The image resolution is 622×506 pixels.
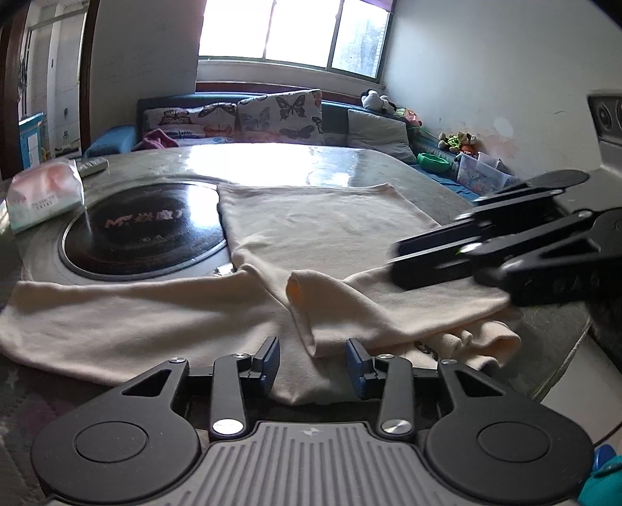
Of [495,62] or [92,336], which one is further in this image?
[495,62]

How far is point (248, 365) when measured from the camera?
105 mm

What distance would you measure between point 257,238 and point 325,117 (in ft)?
6.72

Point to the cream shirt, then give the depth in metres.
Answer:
(311,234), 0.310 metres

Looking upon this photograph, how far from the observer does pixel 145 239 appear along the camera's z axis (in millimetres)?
272

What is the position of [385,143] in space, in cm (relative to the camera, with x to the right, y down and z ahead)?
(58.6, -106.0, 212.2)

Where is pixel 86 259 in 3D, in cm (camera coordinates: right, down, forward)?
(-23.1, -1.5, 22.9)

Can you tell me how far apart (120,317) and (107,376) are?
5.3 centimetres

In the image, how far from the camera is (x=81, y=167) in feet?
1.24

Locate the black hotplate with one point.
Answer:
(144, 234)

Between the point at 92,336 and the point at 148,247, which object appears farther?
the point at 148,247

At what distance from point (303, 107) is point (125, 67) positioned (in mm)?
1301

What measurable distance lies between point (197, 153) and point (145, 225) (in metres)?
0.30

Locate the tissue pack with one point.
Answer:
(45, 195)

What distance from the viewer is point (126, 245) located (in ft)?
0.85

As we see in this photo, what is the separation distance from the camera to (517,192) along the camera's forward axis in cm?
14.2

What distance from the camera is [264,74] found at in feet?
7.13

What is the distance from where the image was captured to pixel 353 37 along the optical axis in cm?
233.3

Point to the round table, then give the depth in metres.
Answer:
(373, 171), 0.583 metres

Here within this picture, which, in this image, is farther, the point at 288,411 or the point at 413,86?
the point at 413,86

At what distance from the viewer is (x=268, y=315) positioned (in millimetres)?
203
